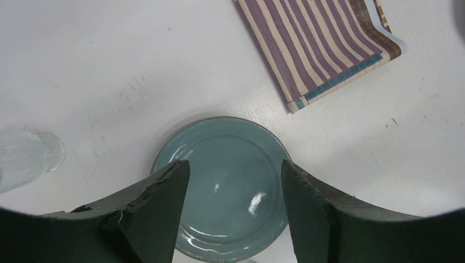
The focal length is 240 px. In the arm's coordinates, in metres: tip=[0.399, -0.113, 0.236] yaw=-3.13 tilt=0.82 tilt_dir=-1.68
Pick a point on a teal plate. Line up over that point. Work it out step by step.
Teal plate: pixel (233, 216)
Going straight down, the gripper lands at: (217, 143)
Error right in the picture: about 0.025 m
Error up in the picture: about -0.117 m
Picture right, in the arm's axes = (cos(yaw), sin(yaw)) = (cos(-3.13), sin(-3.13)) = (-1.000, -0.012)
Picture up, in the arm's axes = (-sin(yaw), cos(yaw)) = (0.012, -1.000)
Move = error right * picture right + error up * picture up = 0.025 * (-1.000, -0.012) + (-0.117) * (0.012, -1.000) = (-0.026, 0.117) m
Goal = tip + move = (0.399, -0.113) + (-0.026, 0.117) = (0.373, 0.004) m
Distance to move = sqrt((-0.026)^2 + 0.117^2) = 0.120 m
Lined up to begin with (within 0.02 m)? 0.120 >= 0.02, so no
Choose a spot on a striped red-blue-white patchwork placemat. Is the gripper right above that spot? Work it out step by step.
Striped red-blue-white patchwork placemat: pixel (327, 39)
Going straight down, the gripper lands at: (217, 143)
Error right in the picture: about 0.169 m
Error up in the picture: about 0.160 m
Picture right, in the arm's axes = (cos(yaw), sin(yaw)) = (cos(-3.13), sin(-3.13)) = (-1.000, -0.012)
Picture up, in the arm's axes = (-sin(yaw), cos(yaw)) = (0.012, -1.000)
Move = error right * picture right + error up * picture up = 0.169 * (-1.000, -0.012) + 0.160 * (0.012, -1.000) = (-0.167, -0.162) m
Goal = tip + move = (0.399, -0.113) + (-0.167, -0.162) = (0.232, -0.275) m
Distance to move = sqrt((-0.167)^2 + (-0.162)^2) = 0.233 m
Lined up (within 0.02 m)? 0.233 >= 0.02, so no
